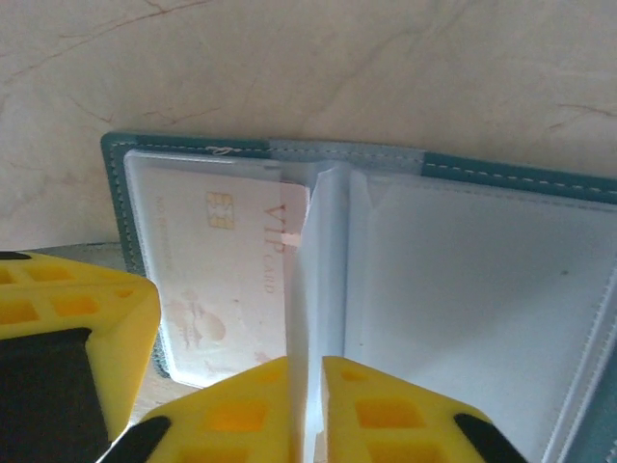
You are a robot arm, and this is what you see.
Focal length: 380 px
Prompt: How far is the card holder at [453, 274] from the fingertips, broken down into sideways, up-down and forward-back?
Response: 0.040 m to the right, 0.016 m up and 0.021 m forward to reach the card holder at [453, 274].

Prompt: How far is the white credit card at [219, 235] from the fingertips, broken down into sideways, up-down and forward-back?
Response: 0.028 m to the left, 0.020 m up and 0.036 m forward to reach the white credit card.

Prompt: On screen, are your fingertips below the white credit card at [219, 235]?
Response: Yes.

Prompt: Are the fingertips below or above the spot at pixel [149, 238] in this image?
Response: The fingertips appear below the spot at pixel [149, 238] in the image.

